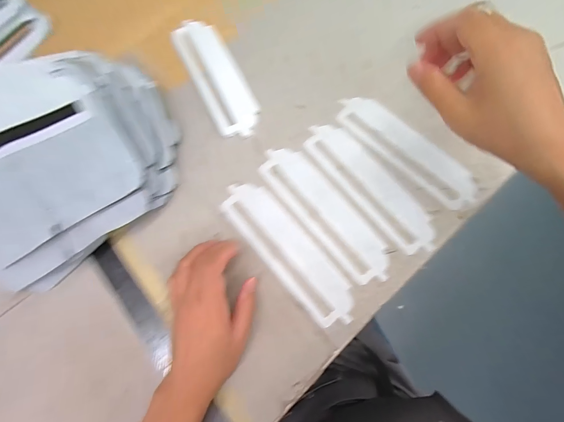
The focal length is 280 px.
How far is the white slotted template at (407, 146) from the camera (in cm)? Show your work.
Edge pixels: (344, 99), (473, 202)
Physical size ~ 19.7 cm
Apparent size = sqrt((473 - 344)**2 + (202 - 99)**2) = 165 px
Depth = focal length * physical size / apparent size = 280 * 19.7 / 165 = 33.4 cm
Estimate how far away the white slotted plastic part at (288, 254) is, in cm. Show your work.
Edge pixels: (229, 186), (348, 322)
Physical size ~ 20.2 cm
Apparent size = sqrt((348 - 229)**2 + (322 - 186)**2) = 181 px
Depth = focal length * physical size / apparent size = 280 * 20.2 / 181 = 31.2 cm
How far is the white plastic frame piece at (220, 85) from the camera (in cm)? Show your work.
Edge pixels: (188, 21), (248, 136)
Physical size ~ 16.9 cm
Apparent size = sqrt((248 - 188)**2 + (136 - 21)**2) = 130 px
Depth = focal length * physical size / apparent size = 280 * 16.9 / 130 = 36.4 cm
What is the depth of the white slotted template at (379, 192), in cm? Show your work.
Edge pixels: (331, 125), (429, 250)
Physical size ~ 18.7 cm
Apparent size = sqrt((429 - 331)**2 + (250 - 125)**2) = 159 px
Depth = focal length * physical size / apparent size = 280 * 18.7 / 159 = 32.9 cm
